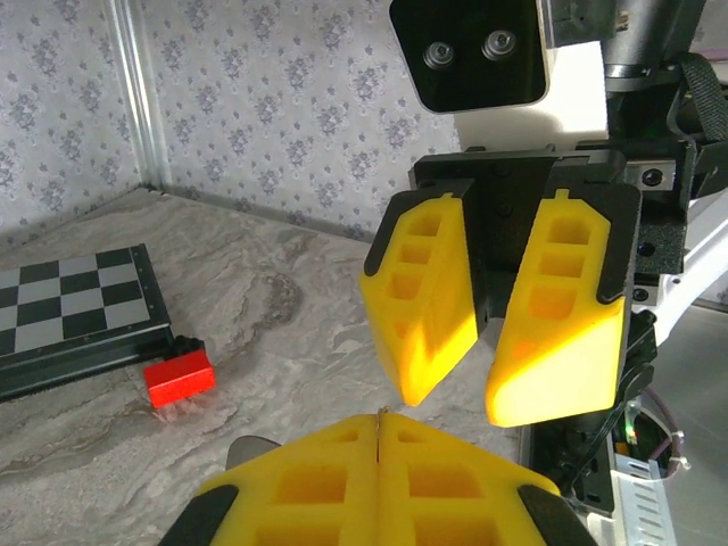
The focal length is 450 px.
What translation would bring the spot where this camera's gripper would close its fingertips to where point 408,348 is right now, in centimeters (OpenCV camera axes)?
(0.9, -1.6, 2.2)

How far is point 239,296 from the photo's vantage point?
0.584 metres

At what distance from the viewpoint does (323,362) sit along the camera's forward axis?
1.635ft

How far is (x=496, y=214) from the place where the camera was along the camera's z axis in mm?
160

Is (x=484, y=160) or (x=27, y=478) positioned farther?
(x=27, y=478)

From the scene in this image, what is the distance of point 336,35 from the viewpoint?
653 millimetres

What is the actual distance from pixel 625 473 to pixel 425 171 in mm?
402

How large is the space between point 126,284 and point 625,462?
564mm

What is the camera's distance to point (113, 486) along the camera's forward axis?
1.191 feet

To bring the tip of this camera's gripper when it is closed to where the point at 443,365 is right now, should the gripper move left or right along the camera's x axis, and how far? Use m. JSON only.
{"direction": "right", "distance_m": 0.021}

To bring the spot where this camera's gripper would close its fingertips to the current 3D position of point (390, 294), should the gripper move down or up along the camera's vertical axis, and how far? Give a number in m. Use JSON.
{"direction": "up", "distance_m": 0.029}

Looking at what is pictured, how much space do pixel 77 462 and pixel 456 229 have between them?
1.326 feet

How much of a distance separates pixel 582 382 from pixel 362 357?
41.5 centimetres

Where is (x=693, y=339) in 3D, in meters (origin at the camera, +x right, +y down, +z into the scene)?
(0.430, 0.087, 0.587)

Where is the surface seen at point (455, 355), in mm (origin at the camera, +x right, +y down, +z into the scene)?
(28, 27, 147)

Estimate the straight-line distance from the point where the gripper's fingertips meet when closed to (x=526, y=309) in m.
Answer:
0.047

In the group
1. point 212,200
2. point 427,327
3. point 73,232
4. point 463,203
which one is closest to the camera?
point 427,327

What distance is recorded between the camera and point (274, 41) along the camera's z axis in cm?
68.5

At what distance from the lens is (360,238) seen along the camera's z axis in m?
0.818

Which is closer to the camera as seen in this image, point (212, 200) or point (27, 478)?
point (27, 478)

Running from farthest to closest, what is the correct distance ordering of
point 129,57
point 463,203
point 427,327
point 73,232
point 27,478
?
1. point 129,57
2. point 73,232
3. point 27,478
4. point 463,203
5. point 427,327

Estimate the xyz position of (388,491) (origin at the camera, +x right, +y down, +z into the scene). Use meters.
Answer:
(0.003, 0.031, 0.062)

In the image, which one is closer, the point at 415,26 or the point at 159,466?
the point at 415,26

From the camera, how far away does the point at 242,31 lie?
2.272 ft

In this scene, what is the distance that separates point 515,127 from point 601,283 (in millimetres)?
77

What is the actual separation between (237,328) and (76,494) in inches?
8.84

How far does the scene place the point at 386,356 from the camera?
12.1 cm
